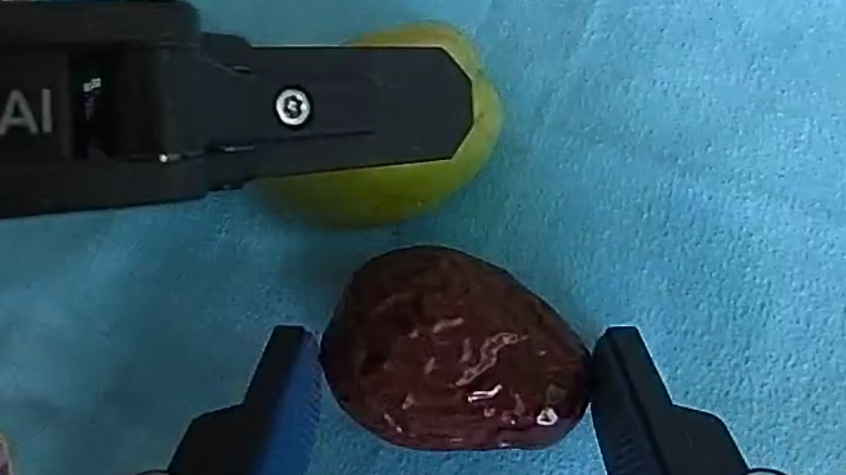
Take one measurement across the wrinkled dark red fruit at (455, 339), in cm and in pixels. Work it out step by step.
True size ~ 3.2 cm
Endpoints: (455, 250), (455, 449)
Size in pixels = 449 - 250 = 199 px
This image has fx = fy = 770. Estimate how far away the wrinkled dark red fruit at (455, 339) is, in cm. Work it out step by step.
Depth = focal length * true size / size in pixels = 770 * 3.2 / 199 = 12.4 cm
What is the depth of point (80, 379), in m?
0.16
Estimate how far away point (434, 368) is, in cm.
11.3
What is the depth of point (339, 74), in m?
0.11
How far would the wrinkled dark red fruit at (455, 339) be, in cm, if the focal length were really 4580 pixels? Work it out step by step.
Depth = focal length * true size / size in pixels = 4580 * 3.2 / 199 = 73.6 cm
